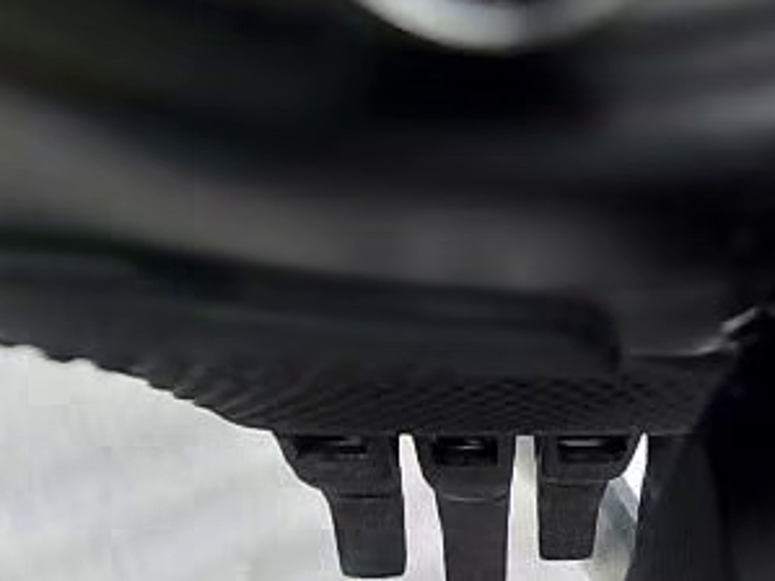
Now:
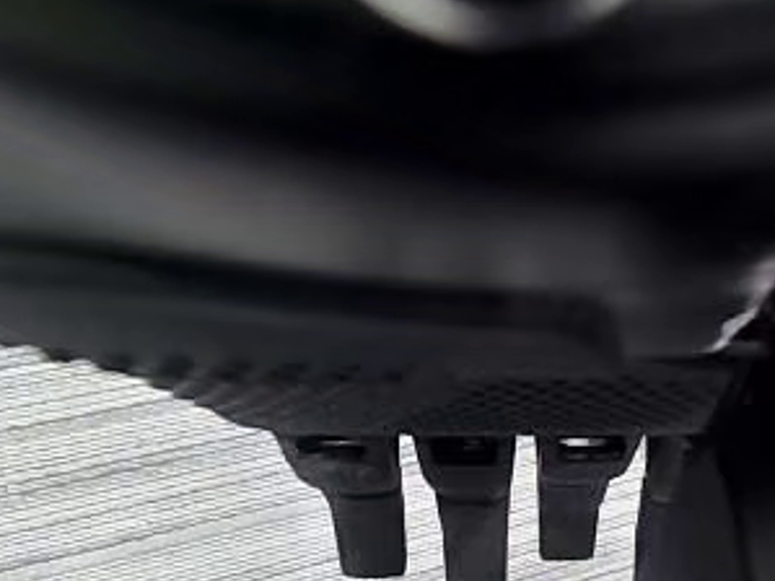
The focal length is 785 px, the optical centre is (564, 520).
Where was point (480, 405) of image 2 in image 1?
on the gripper
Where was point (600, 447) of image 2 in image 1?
on the gripper
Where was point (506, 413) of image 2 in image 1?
on the gripper
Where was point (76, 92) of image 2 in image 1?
on the gripper
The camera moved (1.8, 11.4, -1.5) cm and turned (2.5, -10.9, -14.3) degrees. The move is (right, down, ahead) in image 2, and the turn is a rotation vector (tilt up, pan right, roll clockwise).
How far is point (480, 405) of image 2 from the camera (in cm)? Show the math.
Same point in image 1: it moves with the camera, so can't triangulate
Estimated depth ~ 8.9 cm
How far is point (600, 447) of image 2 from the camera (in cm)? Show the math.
Same point in image 1: it moves with the camera, so can't triangulate
Estimated depth ~ 12.4 cm
